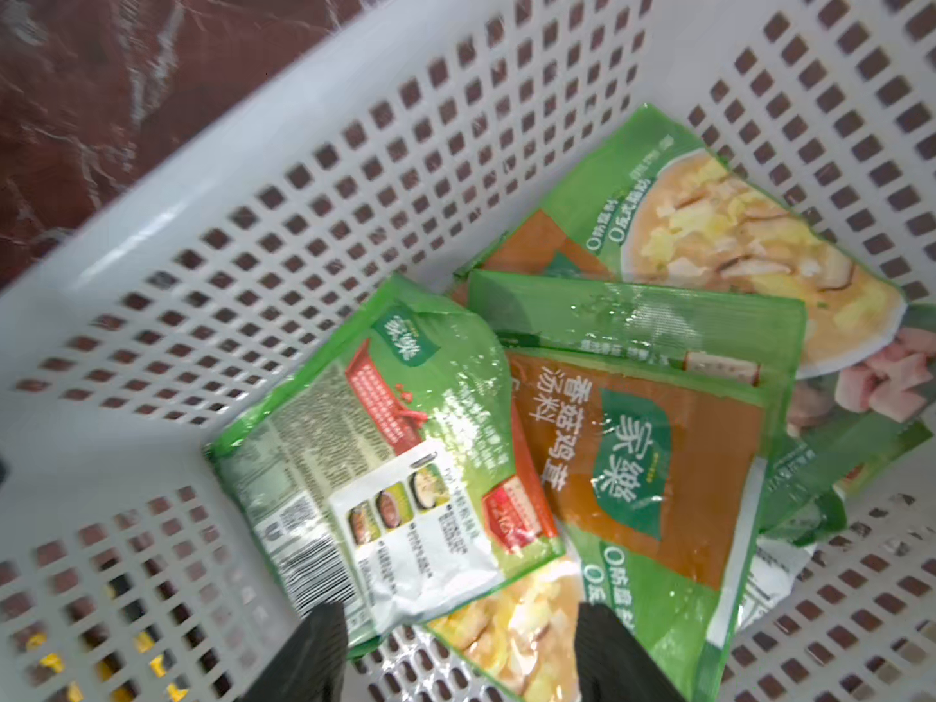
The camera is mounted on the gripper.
Query: With pixel columns counted from the left edge, is the centre column minus the white basket seen at column 902, row 114's column positive or negative?
Result: Negative
Query: The white basket seen at column 902, row 114 would end up on which side, right or left, if the picture were turned through 360°?
Result: Right
